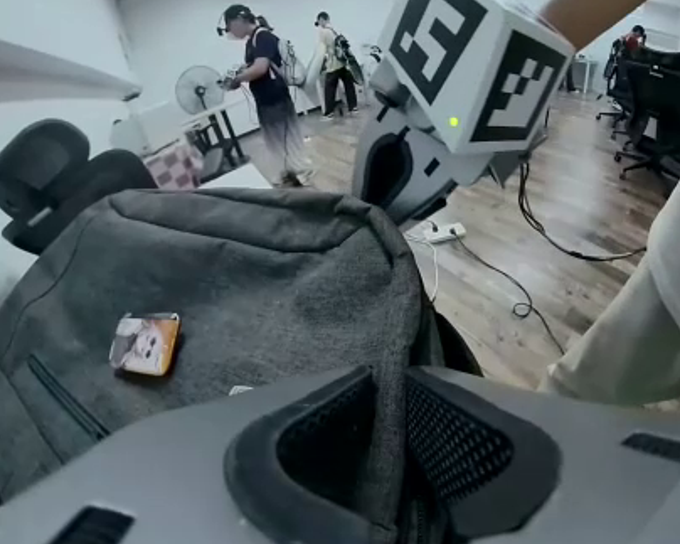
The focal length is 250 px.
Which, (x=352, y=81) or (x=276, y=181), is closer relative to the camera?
(x=276, y=181)

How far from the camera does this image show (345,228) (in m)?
0.162

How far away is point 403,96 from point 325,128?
359.9 cm

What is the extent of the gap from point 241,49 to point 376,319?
4861 mm

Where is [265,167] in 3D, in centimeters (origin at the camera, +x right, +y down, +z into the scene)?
(-84.5, -111.7, 262.8)

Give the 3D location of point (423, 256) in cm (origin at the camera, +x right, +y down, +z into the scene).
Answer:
(42.4, -7.4, 124.7)

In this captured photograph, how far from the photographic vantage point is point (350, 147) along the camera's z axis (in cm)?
250.1

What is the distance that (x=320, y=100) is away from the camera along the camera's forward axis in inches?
141.95

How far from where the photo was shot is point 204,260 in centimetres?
18.7

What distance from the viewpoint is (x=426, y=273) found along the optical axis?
1.171m

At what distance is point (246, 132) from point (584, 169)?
181.88 inches

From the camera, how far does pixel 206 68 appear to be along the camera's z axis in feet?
9.626

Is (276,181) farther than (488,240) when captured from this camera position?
Yes

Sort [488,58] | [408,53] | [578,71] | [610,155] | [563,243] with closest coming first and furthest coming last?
1. [488,58]
2. [408,53]
3. [563,243]
4. [610,155]
5. [578,71]

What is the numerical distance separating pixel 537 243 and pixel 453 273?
52.3 centimetres

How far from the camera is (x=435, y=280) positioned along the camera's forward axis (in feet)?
3.706

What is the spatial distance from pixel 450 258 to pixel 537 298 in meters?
0.460

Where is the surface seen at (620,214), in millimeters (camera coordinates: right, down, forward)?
(1740, -314, 986)

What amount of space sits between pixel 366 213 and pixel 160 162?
5.307 feet

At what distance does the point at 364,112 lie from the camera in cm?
351.4

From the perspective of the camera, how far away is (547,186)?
4.400 feet

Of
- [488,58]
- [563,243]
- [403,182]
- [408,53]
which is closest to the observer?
[488,58]

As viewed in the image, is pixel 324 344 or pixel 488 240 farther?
pixel 488 240
